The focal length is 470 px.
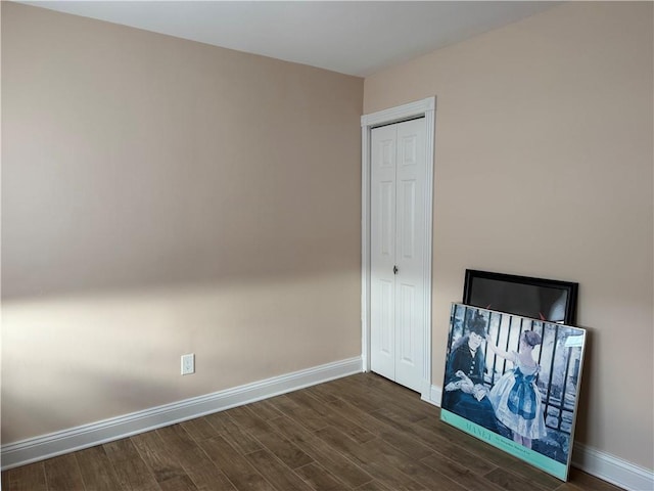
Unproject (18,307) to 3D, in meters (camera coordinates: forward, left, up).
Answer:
(2.51, 1.65, -0.33)

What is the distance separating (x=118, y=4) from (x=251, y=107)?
1.02 meters

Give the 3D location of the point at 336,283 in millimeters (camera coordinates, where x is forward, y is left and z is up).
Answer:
(3748, -78, -307)

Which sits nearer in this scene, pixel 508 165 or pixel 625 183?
pixel 625 183

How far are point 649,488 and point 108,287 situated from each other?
3017mm

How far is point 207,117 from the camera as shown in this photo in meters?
3.04

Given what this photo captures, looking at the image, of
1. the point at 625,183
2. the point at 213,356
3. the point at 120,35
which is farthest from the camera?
the point at 213,356

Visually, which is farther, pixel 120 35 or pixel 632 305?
pixel 120 35

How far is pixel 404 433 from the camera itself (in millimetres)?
2891

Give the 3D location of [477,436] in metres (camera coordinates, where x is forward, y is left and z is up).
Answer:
(2.78, -0.89, -1.13)

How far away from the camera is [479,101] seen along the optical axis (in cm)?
291

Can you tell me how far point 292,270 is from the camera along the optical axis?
137 inches

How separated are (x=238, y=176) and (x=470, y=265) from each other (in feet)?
5.42

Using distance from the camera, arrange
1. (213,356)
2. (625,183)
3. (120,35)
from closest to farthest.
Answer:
(625,183) → (120,35) → (213,356)

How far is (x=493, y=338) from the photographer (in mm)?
2760

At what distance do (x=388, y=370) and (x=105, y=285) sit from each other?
2.18m

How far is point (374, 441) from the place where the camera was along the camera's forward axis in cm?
280

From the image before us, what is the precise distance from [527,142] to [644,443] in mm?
1637

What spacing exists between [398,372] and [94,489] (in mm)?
2164

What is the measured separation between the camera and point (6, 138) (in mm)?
2426

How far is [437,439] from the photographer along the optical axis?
280 cm

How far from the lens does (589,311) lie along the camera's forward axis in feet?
7.97

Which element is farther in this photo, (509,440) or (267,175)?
(267,175)
